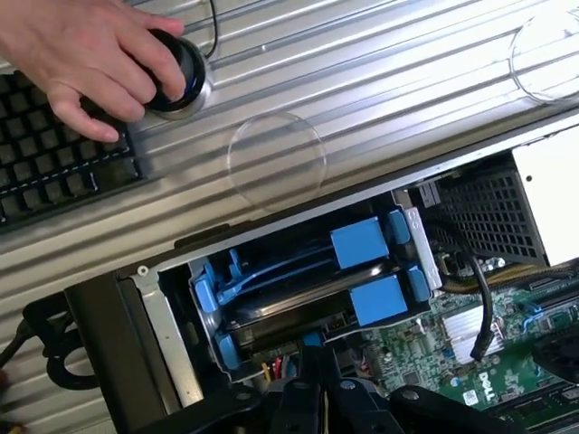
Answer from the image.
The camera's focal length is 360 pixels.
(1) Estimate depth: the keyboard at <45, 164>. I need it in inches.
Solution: 11.8
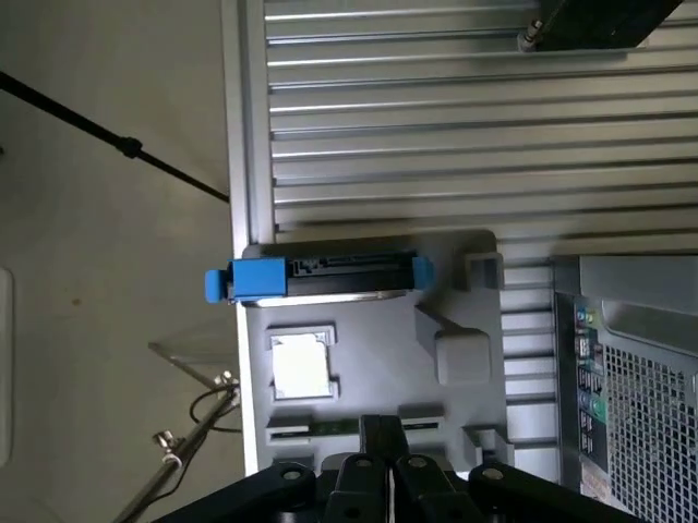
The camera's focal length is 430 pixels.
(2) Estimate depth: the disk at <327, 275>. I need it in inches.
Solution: 8.6
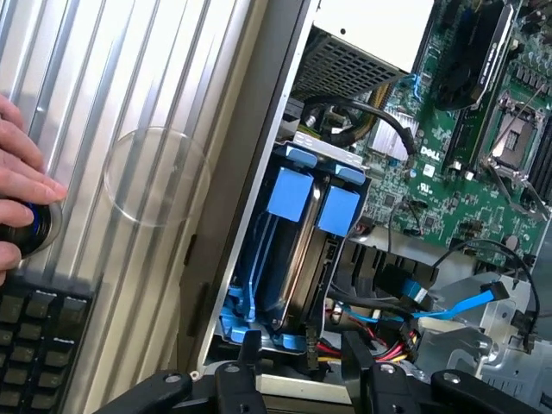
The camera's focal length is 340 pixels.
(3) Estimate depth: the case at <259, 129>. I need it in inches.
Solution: 6.9
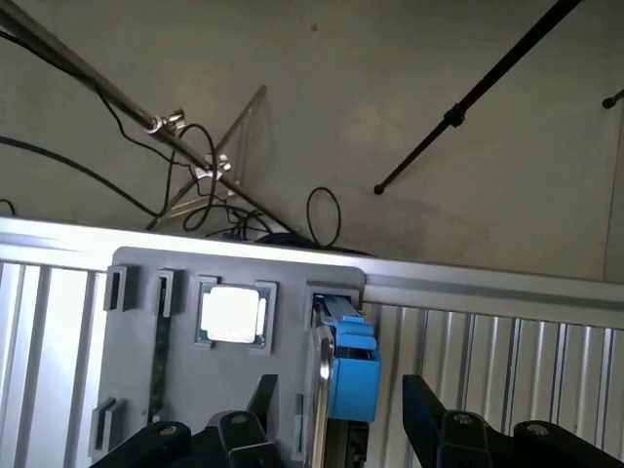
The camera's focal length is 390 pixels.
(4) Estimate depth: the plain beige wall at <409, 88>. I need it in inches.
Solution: 46.8
